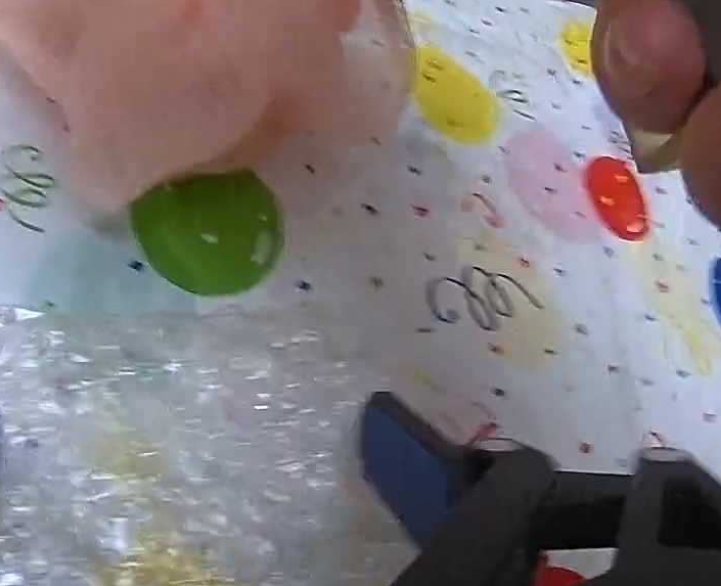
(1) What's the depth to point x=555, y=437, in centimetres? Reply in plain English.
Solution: In camera coordinates, point x=555, y=437 has a depth of 21.6 centimetres.
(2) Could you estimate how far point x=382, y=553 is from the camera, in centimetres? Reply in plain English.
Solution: From where the picture was taken, point x=382, y=553 is about 17.3 centimetres away.
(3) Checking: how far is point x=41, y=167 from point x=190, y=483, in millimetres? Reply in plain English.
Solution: Measured in 3D, the distance from point x=41, y=167 to point x=190, y=483 is 95 millimetres.
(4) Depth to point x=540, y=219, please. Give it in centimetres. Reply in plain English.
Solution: The z-distance from the camera to point x=540, y=219 is 26.4 centimetres.
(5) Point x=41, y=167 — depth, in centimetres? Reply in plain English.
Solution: Point x=41, y=167 has a depth from the camera of 19.0 centimetres.
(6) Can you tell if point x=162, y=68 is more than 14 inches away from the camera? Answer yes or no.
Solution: no
